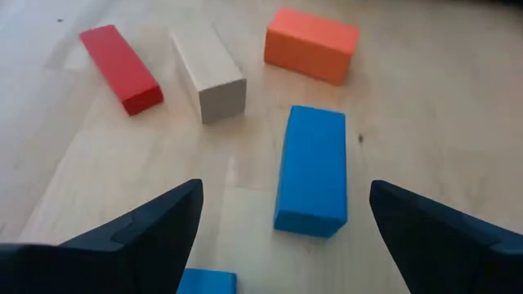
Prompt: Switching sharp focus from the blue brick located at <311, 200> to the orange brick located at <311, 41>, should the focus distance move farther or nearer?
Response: Farther.

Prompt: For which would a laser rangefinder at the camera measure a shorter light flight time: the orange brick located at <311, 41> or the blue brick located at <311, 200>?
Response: The blue brick.

